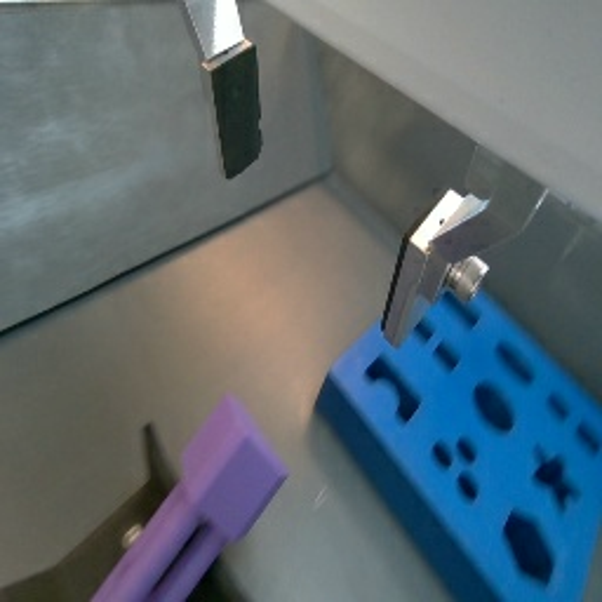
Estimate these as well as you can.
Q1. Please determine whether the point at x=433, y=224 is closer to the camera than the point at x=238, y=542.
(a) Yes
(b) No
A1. (a) Yes

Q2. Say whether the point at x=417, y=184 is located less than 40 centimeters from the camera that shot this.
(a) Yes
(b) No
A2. (b) No

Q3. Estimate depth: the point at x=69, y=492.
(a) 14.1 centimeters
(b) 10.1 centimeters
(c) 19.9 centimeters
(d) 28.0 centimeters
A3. (d) 28.0 centimeters

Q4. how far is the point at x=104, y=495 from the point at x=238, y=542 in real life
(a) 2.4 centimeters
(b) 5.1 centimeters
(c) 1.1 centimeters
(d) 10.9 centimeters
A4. (d) 10.9 centimeters

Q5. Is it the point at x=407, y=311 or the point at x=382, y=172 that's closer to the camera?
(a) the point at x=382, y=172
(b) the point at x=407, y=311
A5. (b) the point at x=407, y=311

